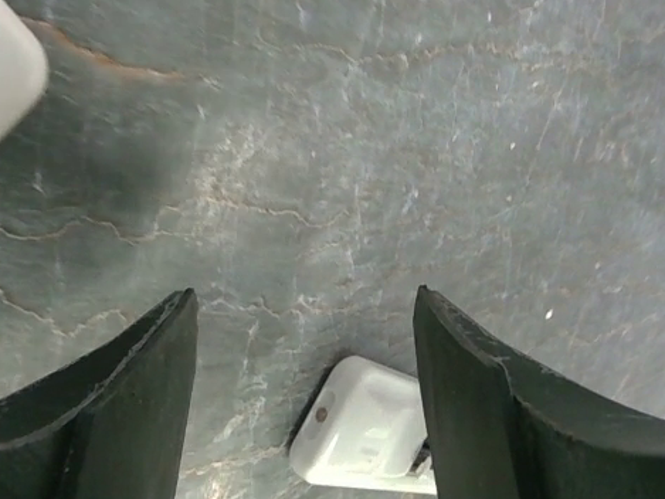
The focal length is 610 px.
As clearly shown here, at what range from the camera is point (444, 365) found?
0.380 feet

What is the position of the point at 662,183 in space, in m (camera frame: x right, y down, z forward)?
(0.226, -0.045, 0.422)

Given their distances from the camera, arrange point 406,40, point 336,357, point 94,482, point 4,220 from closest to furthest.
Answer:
point 94,482
point 4,220
point 406,40
point 336,357

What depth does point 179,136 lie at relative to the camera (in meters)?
0.15

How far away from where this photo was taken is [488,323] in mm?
314

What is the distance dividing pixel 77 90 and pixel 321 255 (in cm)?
10.0

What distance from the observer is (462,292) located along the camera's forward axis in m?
0.28

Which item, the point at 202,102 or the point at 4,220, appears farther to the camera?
the point at 202,102

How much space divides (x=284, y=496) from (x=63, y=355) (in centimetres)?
12.5

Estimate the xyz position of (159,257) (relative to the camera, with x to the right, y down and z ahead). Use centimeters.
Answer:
(-4.7, 0.2, 16.3)

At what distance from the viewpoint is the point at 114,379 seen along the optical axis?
0.09 metres

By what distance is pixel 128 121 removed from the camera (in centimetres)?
14.3

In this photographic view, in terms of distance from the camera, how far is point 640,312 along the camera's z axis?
496 millimetres

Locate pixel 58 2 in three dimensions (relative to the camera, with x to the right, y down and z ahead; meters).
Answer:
(-0.057, -0.051, 0.123)

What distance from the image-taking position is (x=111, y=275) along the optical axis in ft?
0.51

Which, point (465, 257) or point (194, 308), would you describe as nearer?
point (194, 308)

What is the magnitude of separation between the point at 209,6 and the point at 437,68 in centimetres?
9.6

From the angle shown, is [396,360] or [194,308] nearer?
[194,308]

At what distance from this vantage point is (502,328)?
12.84 inches

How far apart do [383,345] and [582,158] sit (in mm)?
155

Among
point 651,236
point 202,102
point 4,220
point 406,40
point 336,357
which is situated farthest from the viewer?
point 651,236

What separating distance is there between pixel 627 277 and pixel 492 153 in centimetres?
24.0

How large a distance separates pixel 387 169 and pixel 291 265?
50 millimetres
